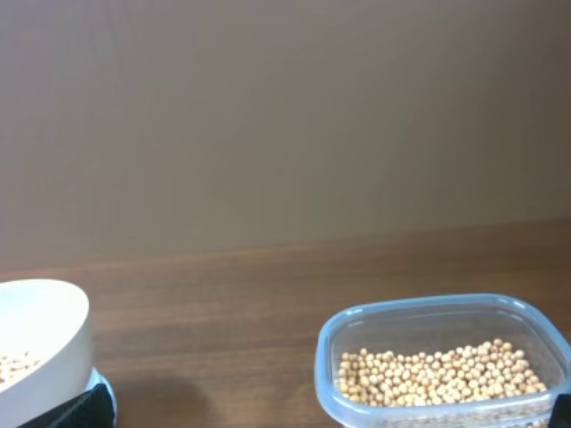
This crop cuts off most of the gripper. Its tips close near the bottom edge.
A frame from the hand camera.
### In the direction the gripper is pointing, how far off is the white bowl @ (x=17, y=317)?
Approx. 23.7 cm

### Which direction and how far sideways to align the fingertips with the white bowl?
26.0 cm to the left

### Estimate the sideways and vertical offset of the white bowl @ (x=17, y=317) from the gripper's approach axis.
26.0 cm to the left / 13.2 cm down

